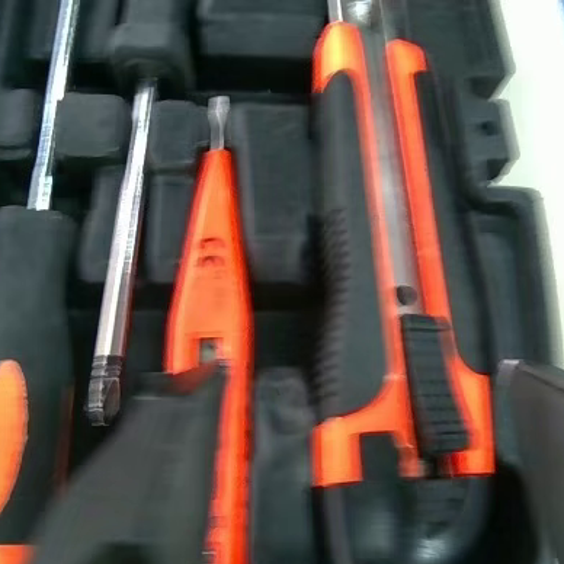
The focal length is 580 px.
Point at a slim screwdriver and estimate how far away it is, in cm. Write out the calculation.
Location: (208, 333)
Endpoints: (166, 349), (253, 349)
Apparent size = 253 − 166 = 87 px
Physical size ≈ 1.9 cm
Distance = focal length × physical size / apparent size = 580 × 1.9 / 87 = 12.7 cm
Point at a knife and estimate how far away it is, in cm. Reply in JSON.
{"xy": [391, 263], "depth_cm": 13.3}
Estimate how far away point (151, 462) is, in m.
0.070
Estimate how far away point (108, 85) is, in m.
0.162
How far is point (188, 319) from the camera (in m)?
0.128
